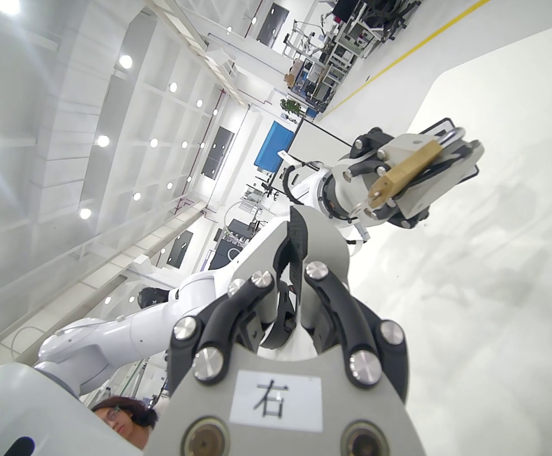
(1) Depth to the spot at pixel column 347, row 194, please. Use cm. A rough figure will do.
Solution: approximately 22 cm
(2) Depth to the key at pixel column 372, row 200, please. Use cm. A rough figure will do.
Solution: approximately 14 cm
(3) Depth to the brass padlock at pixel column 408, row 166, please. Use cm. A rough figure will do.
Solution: approximately 12 cm
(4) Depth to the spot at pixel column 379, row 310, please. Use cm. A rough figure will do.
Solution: approximately 39 cm
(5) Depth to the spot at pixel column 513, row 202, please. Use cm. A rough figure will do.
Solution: approximately 23 cm
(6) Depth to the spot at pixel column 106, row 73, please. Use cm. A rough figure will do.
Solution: approximately 263 cm
